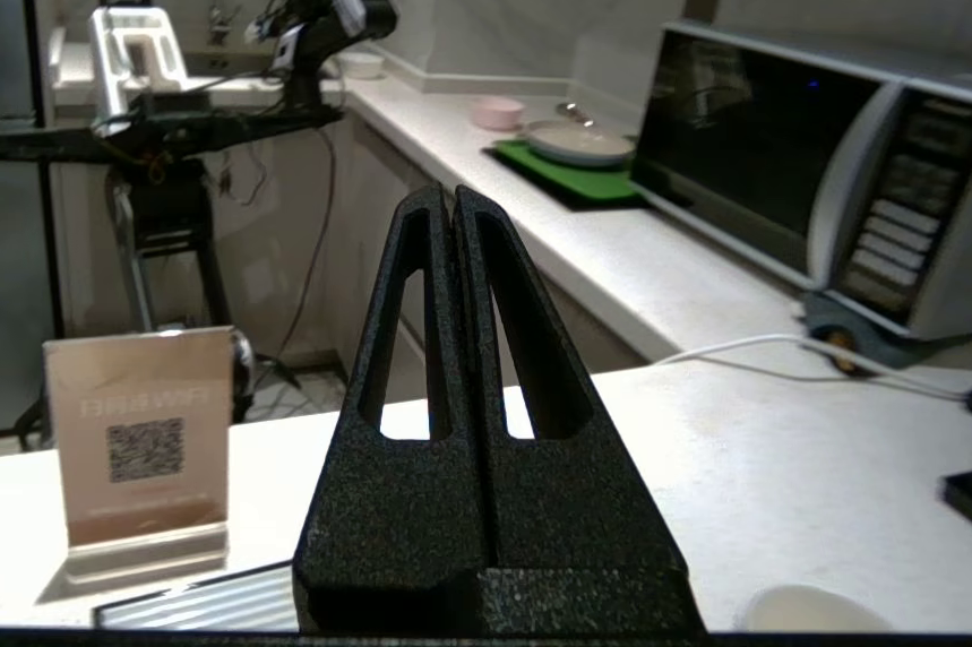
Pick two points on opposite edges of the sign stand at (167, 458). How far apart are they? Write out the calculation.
Physical size: about 9.8 cm
Endpoints: (60, 467), (228, 454)
Size in pixels = sqrt((228 - 60)^2 + (467 - 454)^2) = 169 px
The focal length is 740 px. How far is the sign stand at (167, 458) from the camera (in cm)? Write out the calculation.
Depth = focal length * physical size / size in pixels = 740 * 9.8 / 169 = 42.9 cm
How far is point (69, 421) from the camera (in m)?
0.419
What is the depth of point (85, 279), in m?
1.839
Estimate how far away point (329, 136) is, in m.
1.808
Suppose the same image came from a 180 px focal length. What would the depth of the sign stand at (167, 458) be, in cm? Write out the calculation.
Depth = focal length * physical size / size in pixels = 180 * 9.8 / 169 = 10.4 cm
